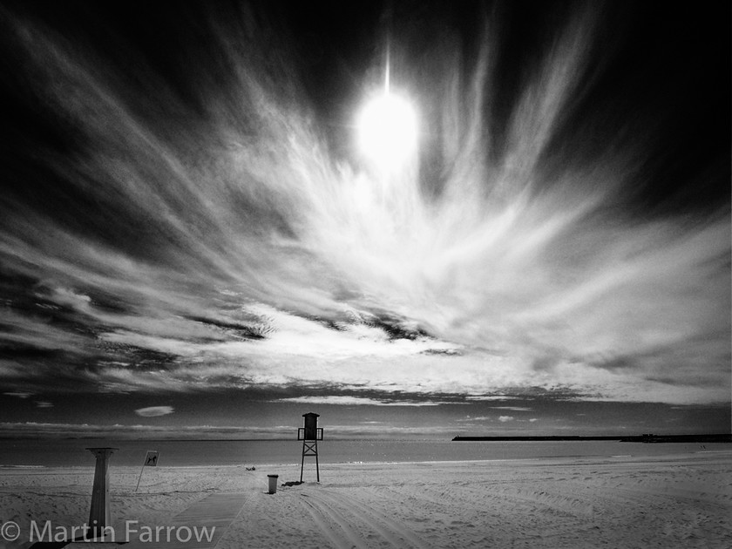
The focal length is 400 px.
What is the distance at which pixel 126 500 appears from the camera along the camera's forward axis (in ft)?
42.7

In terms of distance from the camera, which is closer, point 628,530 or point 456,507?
point 628,530

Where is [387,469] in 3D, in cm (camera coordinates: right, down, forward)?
(199, 1818, 3716)

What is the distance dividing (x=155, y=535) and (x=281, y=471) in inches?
1236

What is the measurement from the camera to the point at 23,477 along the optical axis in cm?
3188

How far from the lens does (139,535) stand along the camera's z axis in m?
8.99

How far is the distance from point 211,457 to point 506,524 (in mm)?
73476

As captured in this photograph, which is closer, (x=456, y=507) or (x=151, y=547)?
(x=151, y=547)

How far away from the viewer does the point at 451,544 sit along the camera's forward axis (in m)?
9.59

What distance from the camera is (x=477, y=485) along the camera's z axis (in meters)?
20.8

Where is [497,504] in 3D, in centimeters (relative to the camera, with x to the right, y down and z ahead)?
(493, 867, 1498)

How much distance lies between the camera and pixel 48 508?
10.2m

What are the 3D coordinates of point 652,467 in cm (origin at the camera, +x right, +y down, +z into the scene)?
(2485, 1676, 3456)

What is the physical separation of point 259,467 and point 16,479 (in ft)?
67.7

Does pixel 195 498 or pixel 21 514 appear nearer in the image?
pixel 21 514

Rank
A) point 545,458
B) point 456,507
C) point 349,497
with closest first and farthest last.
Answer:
point 456,507 → point 349,497 → point 545,458

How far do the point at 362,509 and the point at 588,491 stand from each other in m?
10.7

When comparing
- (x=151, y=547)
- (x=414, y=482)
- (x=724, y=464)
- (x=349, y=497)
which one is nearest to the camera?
(x=151, y=547)

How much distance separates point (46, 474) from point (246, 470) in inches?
675

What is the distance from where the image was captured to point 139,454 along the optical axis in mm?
79938

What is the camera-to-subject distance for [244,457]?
75.4 meters

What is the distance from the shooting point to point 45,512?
991 centimetres

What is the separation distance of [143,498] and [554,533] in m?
13.1
